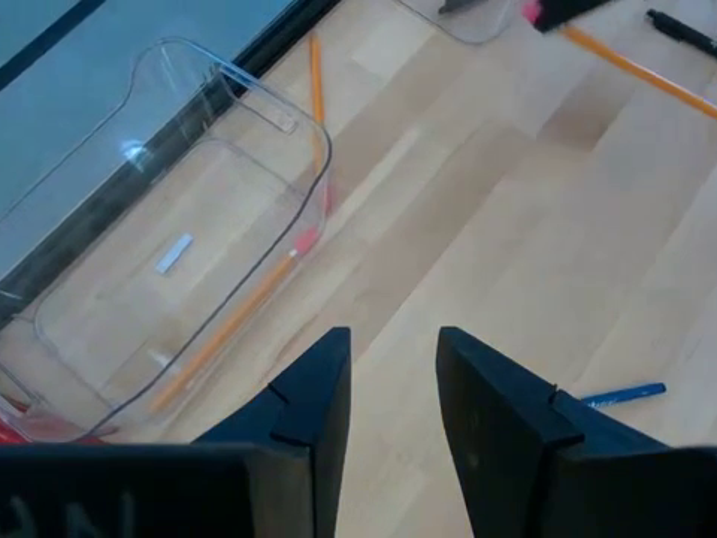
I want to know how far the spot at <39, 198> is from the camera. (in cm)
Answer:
38.8
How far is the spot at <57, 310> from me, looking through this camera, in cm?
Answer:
39.0
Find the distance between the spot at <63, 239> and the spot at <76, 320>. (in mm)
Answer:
70
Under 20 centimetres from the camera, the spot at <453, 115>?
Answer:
No.
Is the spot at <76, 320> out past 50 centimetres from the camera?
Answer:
No.
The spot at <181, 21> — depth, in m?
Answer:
1.574
